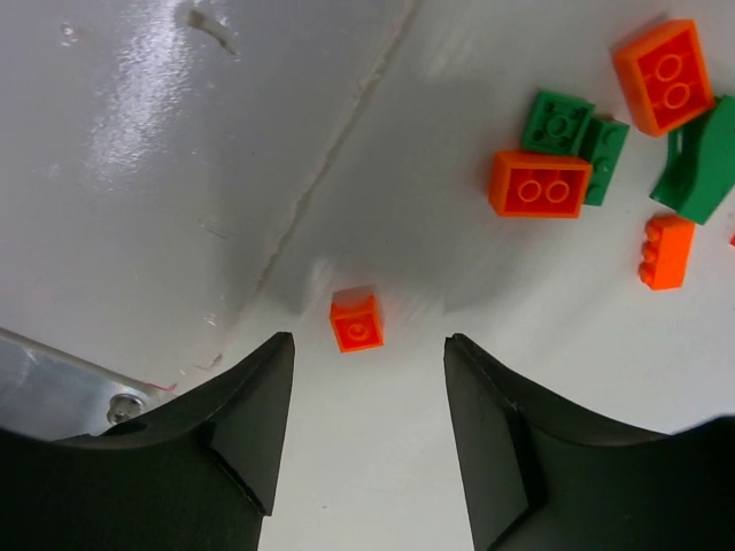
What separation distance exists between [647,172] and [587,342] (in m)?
0.07

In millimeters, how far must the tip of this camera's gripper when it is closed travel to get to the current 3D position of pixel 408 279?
26

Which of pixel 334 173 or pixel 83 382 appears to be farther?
pixel 83 382

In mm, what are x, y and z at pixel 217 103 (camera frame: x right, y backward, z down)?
(-42, -118, -47)

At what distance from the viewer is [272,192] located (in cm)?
13.1

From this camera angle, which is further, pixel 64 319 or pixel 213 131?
pixel 64 319

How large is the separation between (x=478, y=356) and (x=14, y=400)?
14.7cm

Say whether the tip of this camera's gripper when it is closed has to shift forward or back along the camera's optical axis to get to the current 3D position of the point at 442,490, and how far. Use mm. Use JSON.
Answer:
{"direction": "forward", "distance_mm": 61}

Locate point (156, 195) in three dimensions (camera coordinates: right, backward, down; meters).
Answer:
(-0.063, -0.130, -0.025)

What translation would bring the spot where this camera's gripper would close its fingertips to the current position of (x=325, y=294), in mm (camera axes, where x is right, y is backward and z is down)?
(-14, -6, -17)

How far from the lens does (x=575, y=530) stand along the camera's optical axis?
61 mm

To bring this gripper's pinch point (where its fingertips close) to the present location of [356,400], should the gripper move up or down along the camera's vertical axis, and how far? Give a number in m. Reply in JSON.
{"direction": "down", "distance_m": 0.026}

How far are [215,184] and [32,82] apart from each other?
0.05m

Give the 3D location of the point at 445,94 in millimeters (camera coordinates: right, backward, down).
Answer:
(19, -124, -51)

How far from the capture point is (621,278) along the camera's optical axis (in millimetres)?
155

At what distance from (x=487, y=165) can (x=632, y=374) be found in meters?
0.11

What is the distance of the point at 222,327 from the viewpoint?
0.15 meters

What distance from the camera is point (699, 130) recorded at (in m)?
0.12

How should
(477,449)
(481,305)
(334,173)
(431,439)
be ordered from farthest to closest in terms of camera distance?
(431,439) > (481,305) > (334,173) > (477,449)

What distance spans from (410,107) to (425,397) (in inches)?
4.34

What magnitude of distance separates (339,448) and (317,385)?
37 millimetres

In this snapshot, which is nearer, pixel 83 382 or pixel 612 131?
pixel 612 131

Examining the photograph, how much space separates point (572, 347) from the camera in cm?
16.9

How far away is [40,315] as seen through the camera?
5.86 inches

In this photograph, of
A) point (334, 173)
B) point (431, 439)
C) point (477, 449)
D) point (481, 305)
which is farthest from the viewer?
point (431, 439)

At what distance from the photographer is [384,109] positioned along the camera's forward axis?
0.412 feet

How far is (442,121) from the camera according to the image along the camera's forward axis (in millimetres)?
128
